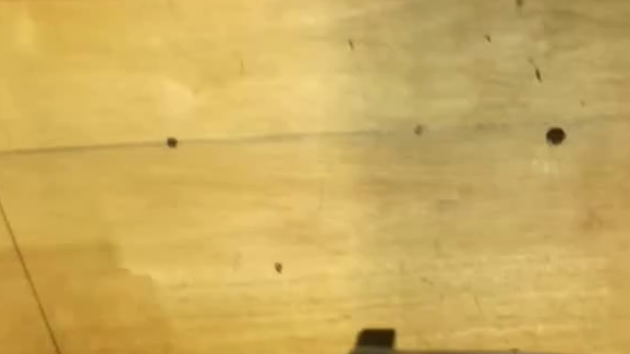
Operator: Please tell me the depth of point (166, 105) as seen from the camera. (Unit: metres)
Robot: 0.428
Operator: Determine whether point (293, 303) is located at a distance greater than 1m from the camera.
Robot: No
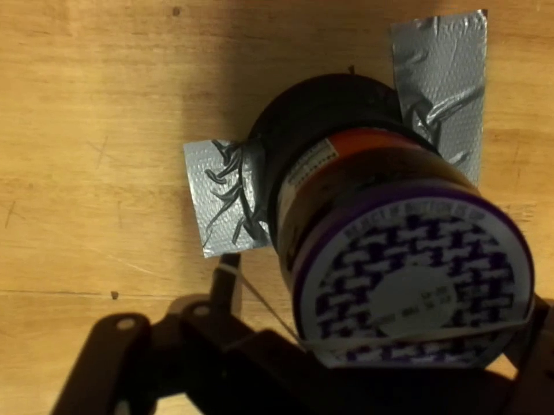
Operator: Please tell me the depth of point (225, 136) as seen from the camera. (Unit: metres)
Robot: 0.232
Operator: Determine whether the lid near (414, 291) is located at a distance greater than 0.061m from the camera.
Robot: Yes
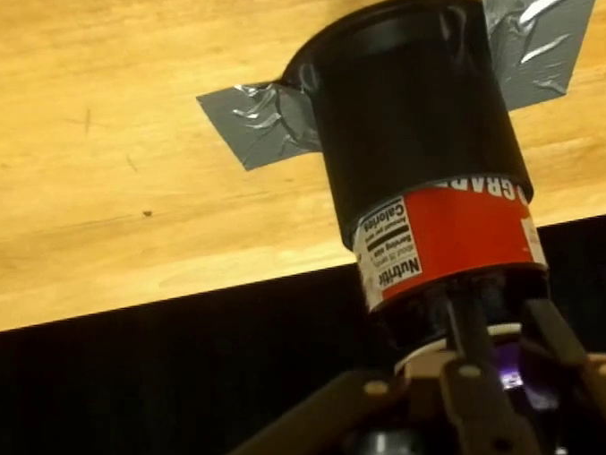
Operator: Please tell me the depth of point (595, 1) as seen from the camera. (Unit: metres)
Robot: 0.256
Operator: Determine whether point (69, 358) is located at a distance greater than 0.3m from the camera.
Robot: Yes
